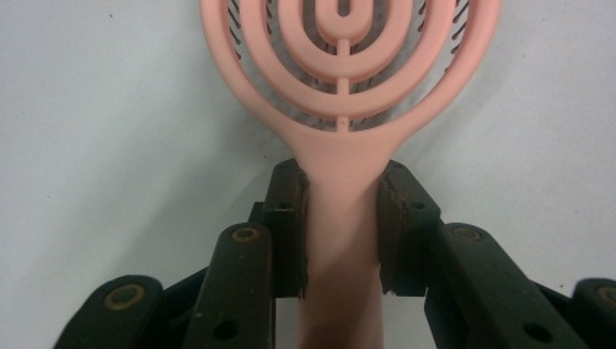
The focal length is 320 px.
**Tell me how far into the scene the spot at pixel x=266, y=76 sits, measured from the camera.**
7.8 centimeters

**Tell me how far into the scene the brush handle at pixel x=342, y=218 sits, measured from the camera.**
8.0 centimeters

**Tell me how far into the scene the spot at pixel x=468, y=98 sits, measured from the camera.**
10.6 centimeters

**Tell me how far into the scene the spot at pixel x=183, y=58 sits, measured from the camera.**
11.8 centimeters

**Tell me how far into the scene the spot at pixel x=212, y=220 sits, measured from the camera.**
11.6 centimeters

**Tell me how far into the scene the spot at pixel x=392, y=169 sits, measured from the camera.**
8.5 centimeters

